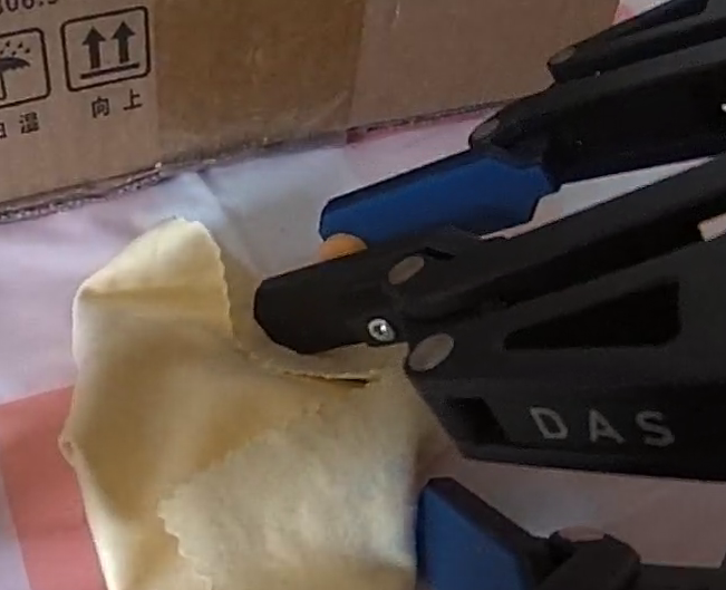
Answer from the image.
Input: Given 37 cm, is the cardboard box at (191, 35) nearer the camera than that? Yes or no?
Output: yes
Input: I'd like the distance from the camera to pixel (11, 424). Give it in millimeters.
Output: 162 mm
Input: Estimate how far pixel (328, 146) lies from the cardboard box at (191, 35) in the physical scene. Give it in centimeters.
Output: 6.2 cm
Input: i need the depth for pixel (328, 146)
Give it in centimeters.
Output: 23.7 cm
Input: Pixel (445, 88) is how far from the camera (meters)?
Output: 0.240 m
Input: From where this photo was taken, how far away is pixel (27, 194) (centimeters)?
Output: 19.7 cm
